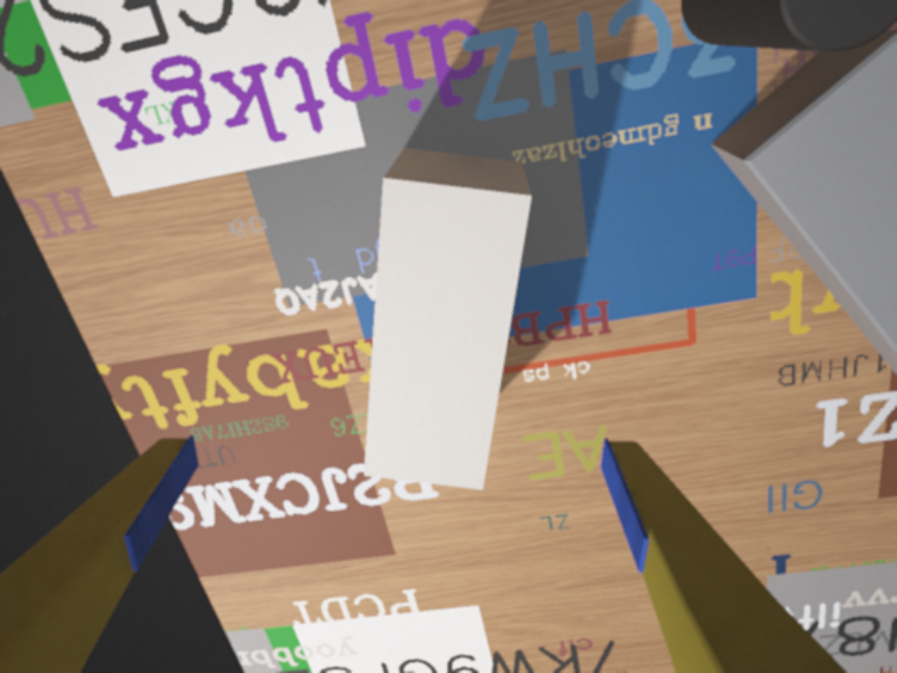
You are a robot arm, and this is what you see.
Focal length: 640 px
1. I need to line up with point (x=538, y=177). How far sideways? Round it.
2 inches to the right
2. Which is closest to the pincers, the block at (x=443, y=313) or point (x=854, y=58)?
The block at (x=443, y=313)
3. gripper axis vs point (x=470, y=324): inside 0.3 inches? True or false?
False
